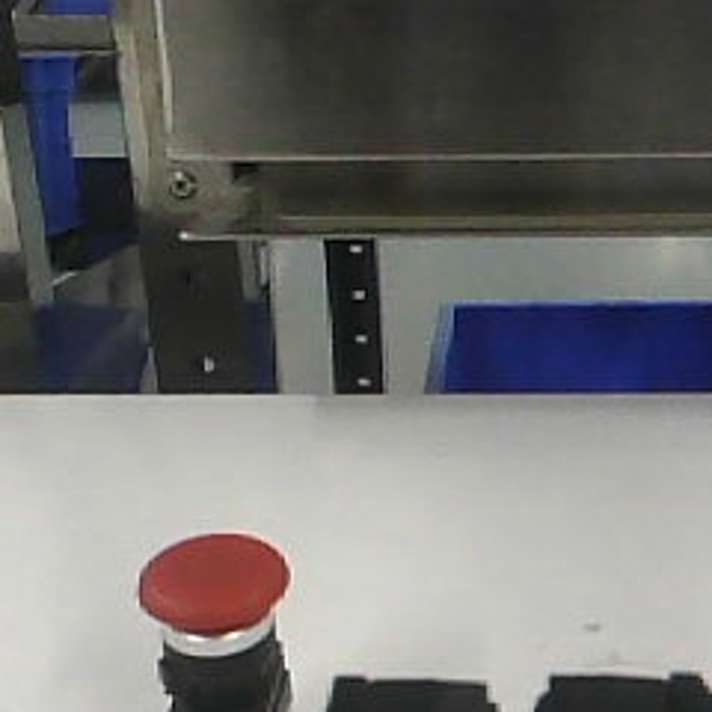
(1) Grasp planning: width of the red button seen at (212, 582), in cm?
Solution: 3.6 cm
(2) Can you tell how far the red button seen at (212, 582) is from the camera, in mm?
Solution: Roughly 369 mm from the viewpoint.
